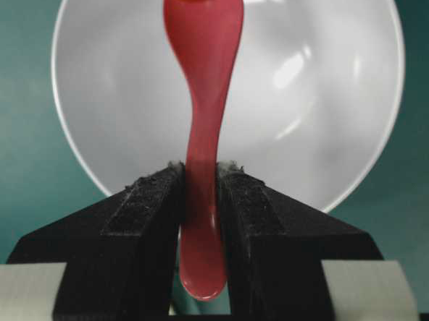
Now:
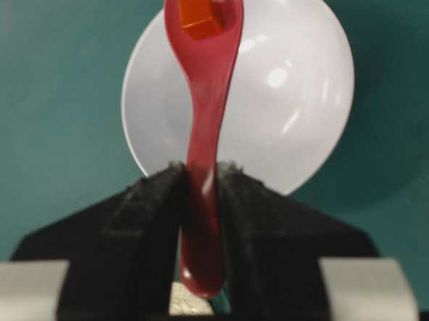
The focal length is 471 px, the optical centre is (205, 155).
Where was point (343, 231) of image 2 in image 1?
on the gripper
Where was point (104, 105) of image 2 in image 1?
[17, 26]
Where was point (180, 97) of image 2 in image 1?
[133, 50]
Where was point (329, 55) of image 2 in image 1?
[359, 39]
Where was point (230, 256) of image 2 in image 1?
on the gripper
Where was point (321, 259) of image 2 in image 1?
on the gripper
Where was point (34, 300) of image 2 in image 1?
on the gripper
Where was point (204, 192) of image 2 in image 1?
moved
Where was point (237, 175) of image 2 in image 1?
on the gripper
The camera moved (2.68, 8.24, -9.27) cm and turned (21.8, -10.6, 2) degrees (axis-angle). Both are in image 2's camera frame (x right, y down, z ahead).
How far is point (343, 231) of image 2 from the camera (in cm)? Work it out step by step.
Same point in image 1: it moves with the camera, so can't triangulate
Depth by eye ≈ 8.7 cm
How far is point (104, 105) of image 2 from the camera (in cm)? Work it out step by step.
Same point in image 1: (17, 26)
Lens distortion: small
Without the rotation = (17, 26) rotated by (-21.8, 10.6, -2) degrees = (115, 216)
Shift in y = 216 - 105 = 111 px
Pixels from centre = 216 - 155 = 61 px
Depth = (focal length · move down - pixels from centre · move ahead) / shift = (471 · 8.24 - 61 · (-9.27)) / 111 = (3881.04 - (-565.47)) / 111 = 4446.51 / 111 = 40.1 cm
